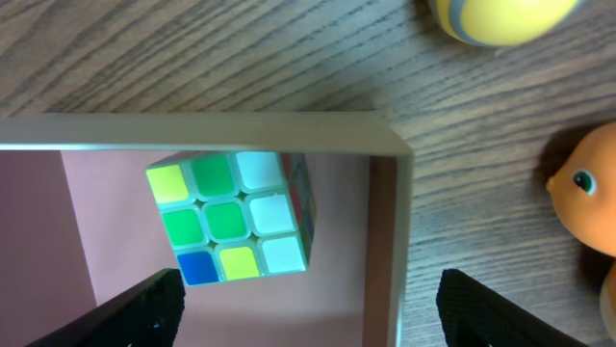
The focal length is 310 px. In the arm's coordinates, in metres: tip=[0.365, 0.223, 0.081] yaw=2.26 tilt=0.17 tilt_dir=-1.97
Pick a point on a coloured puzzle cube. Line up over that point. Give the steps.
Coloured puzzle cube: at (234, 196)
Spot straight below the gripper: (313, 225)
Offset right in the image ≈ -0.030 m
Offset up in the image ≈ 0.017 m
Image right, in the arm's axes = (cos(yaw), sin(yaw)) = (cos(2.26), sin(2.26)) = (-0.636, 0.772)
Image up, in the arm's axes = (-sin(yaw), cos(yaw)) = (-0.772, -0.636)
Move = offset right · image right + offset up · image up = -0.030 · (-0.636, 0.772) + 0.017 · (-0.772, -0.636) = (0.006, -0.034) m
Target = tip + move = (0.365, 0.223) + (0.006, -0.034) = (0.371, 0.189) m
Length of the move = √(0.006² + (-0.034)²) = 0.035 m
Lined up already (within 0.02 m)? 0.035 ≥ 0.02, so no
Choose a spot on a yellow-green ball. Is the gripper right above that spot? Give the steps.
Yellow-green ball: at (484, 22)
Spot straight below the gripper: (313, 225)
Offset right in the image ≈ 0.060 m
Offset up in the image ≈ 0.080 m
Image right, in the arm's axes = (cos(yaw), sin(yaw)) = (cos(2.26), sin(2.26)) = (-0.636, 0.772)
Image up, in the arm's axes = (-sin(yaw), cos(yaw)) = (-0.772, -0.636)
Move = offset right · image right + offset up · image up = 0.060 · (-0.636, 0.772) + 0.080 · (-0.772, -0.636) = (-0.100, -0.005) m
Target = tip + move = (0.365, 0.223) + (-0.100, -0.005) = (0.265, 0.218) m
Length of the move = √((-0.100)² + (-0.005)²) = 0.100 m
Lined up (within 0.02 m)? 0.100 ≥ 0.02, so no
